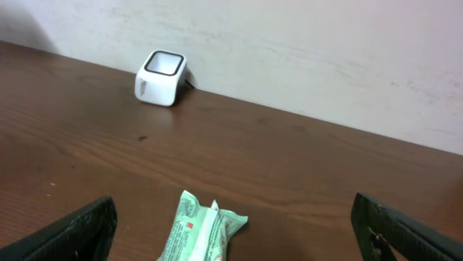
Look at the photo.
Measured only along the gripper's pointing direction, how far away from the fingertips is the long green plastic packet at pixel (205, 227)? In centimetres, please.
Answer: 10.0
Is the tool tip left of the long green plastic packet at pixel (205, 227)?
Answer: no
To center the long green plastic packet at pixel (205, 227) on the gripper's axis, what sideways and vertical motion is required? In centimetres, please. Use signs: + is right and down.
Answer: [-2.5, 11.4]
